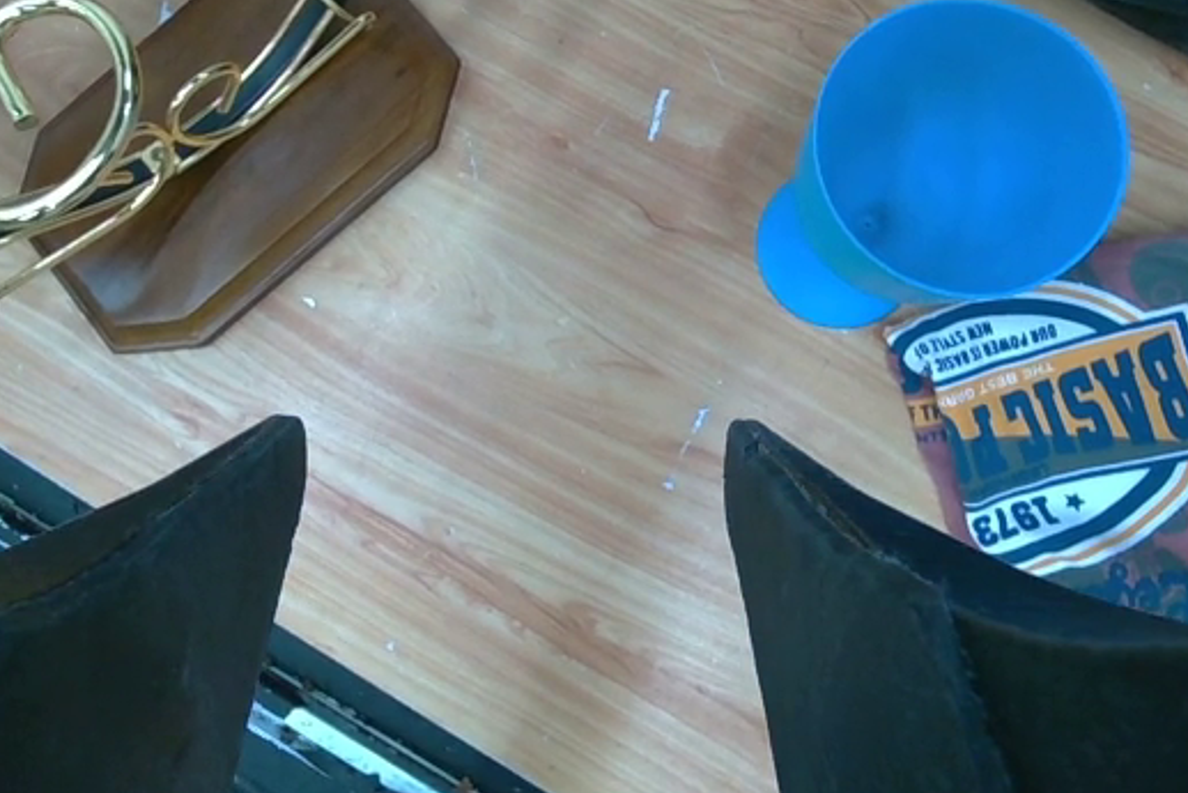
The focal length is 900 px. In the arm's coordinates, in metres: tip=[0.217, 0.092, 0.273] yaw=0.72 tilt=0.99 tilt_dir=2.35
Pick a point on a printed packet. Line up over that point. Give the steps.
Printed packet: at (1076, 424)
Where the gripper would land: (585, 439)
Gap right in the image ≈ 0.204 m
Gap up in the image ≈ 0.005 m
Image right, in the arm's axes = (cos(yaw), sin(yaw)) = (cos(0.72), sin(0.72)) = (0.752, 0.659)
Image up, in the arm's axes = (-sin(yaw), cos(yaw)) = (-0.659, 0.752)
Move = gap right × image right + gap up × image up = 0.204 × (0.752, 0.659) + 0.005 × (-0.659, 0.752) = (0.150, 0.138) m
Goal = tip + move = (0.217, 0.092) + (0.150, 0.138) = (0.367, 0.230) m
Length of the move = √(0.150² + 0.138²) = 0.204 m
Lined up before moving (within 0.02 m)? 0.204 ≥ 0.02, so no
